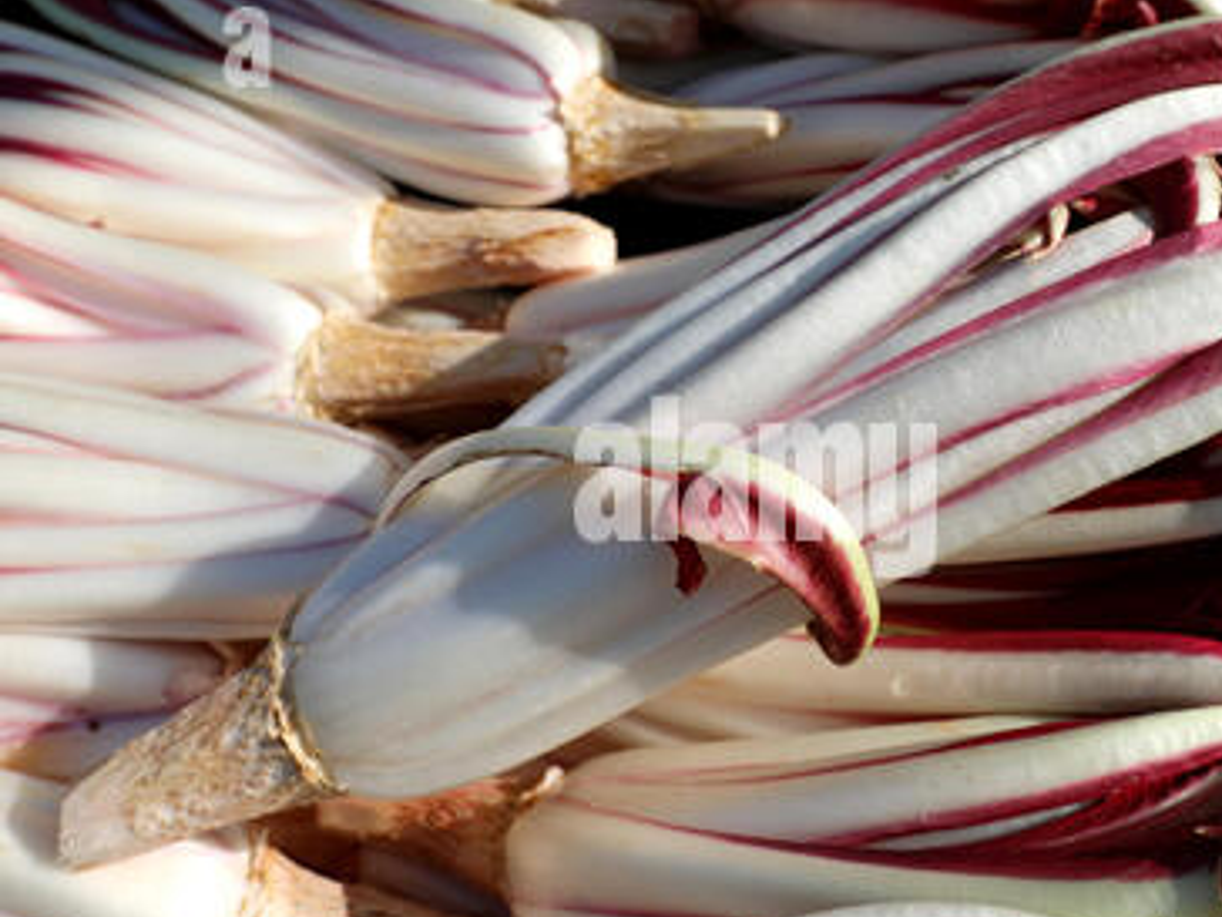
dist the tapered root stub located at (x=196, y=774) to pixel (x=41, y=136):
135 millimetres
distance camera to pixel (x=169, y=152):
480 millimetres
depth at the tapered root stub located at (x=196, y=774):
420 millimetres
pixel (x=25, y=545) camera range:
439 millimetres
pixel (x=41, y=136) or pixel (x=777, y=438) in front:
Pixel (x=777, y=438)
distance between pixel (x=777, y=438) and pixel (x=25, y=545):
137 millimetres
